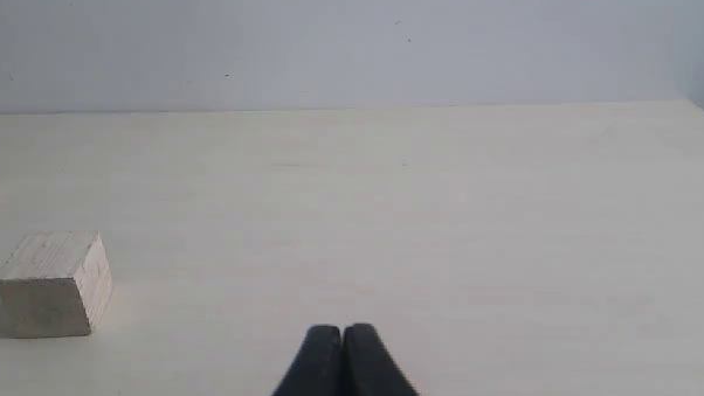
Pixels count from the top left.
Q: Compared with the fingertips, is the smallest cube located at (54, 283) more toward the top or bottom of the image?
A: top
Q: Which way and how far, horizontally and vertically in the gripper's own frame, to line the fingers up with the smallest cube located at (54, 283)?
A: left: 6.7 in / down: 3.7 in
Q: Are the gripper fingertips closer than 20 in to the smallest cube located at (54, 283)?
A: yep
